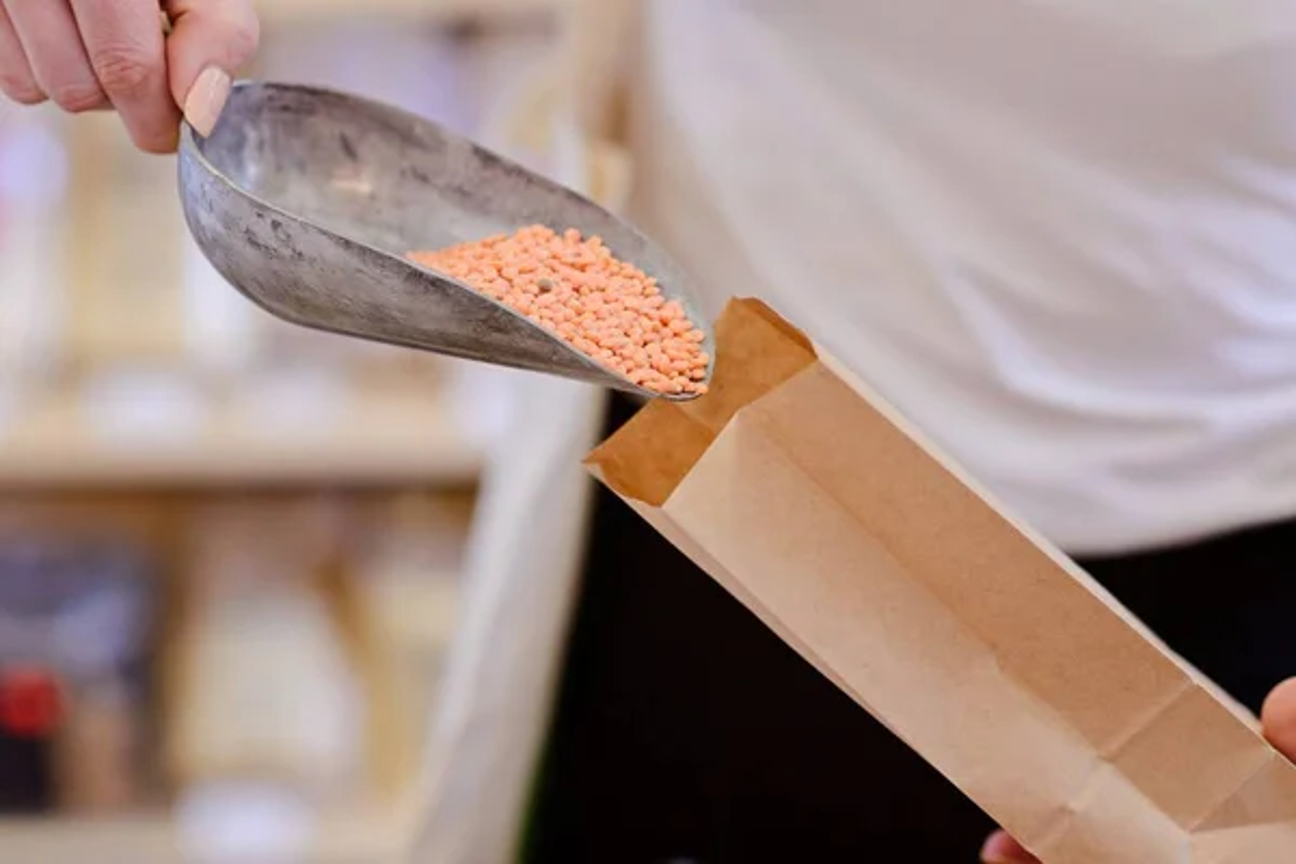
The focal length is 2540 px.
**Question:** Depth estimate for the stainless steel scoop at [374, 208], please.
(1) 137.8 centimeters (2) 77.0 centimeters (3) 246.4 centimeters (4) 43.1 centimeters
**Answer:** 2

